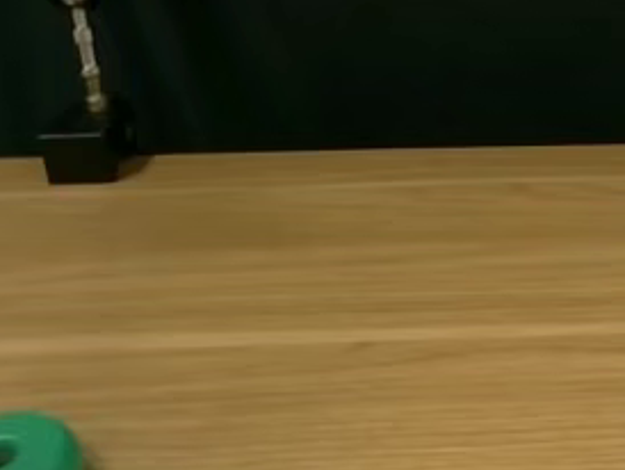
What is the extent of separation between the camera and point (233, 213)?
557mm

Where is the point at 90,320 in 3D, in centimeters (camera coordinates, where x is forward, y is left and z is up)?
(46.2, 10.8, -4.3)

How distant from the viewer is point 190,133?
2.558ft

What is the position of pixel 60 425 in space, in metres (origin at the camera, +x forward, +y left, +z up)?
(0.359, 0.095, -0.074)

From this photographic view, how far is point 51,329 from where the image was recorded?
45.9 cm

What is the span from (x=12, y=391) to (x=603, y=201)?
0.342 m

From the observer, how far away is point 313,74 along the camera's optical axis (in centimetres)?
73.8

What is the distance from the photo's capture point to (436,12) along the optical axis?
2.293 feet

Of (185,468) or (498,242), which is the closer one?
(185,468)

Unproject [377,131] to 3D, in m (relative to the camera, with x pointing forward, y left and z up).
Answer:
(0.750, -0.056, 0.088)

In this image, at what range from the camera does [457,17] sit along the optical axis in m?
0.698

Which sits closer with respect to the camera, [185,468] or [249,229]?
[185,468]

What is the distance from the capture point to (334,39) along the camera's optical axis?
723 mm

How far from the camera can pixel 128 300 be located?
1.564 feet

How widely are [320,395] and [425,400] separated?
4.6 cm

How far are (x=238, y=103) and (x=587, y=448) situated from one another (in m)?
0.493

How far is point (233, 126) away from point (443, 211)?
0.938 feet

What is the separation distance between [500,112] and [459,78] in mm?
45

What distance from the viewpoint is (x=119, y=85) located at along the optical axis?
771 millimetres

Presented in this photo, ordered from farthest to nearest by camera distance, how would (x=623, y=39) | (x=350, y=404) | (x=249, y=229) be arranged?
(x=623, y=39), (x=249, y=229), (x=350, y=404)

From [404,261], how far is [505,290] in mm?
62

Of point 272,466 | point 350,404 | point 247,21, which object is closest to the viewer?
point 272,466

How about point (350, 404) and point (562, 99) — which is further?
point (562, 99)
